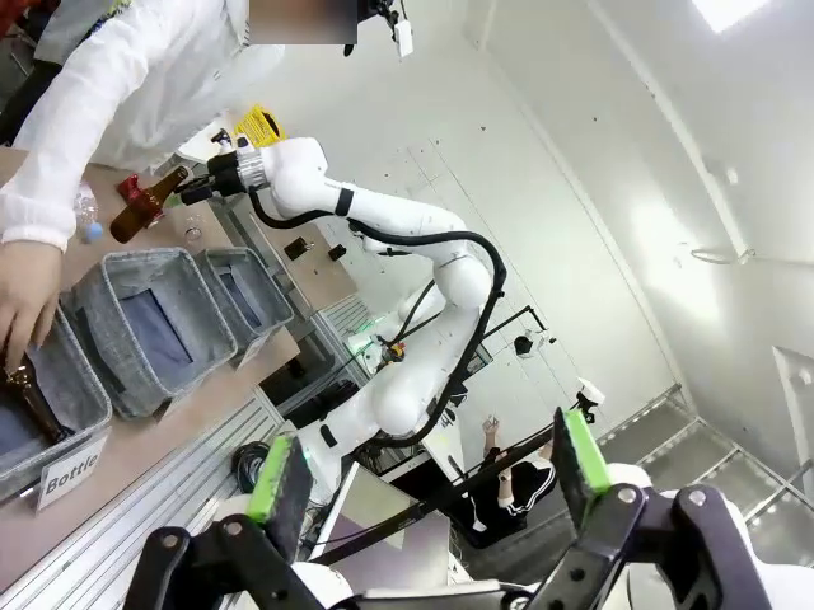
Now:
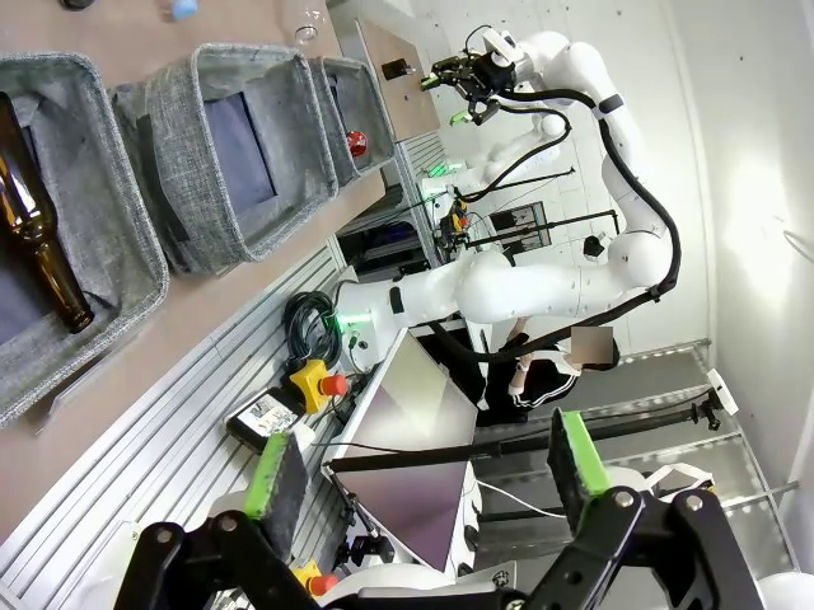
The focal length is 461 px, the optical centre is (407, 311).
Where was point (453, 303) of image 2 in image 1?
[376, 420]
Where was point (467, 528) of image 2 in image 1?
out of view
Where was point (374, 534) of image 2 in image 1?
out of view
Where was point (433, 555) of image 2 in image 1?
out of view
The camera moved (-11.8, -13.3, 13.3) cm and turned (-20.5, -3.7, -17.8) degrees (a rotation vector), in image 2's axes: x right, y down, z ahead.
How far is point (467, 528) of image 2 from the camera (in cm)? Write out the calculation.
Same point in image 1: out of view, so can't triangulate
Estimated depth ≈ 130.2 cm
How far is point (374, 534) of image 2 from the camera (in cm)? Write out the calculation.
Same point in image 1: out of view, so can't triangulate
Estimated depth ≈ 80.4 cm
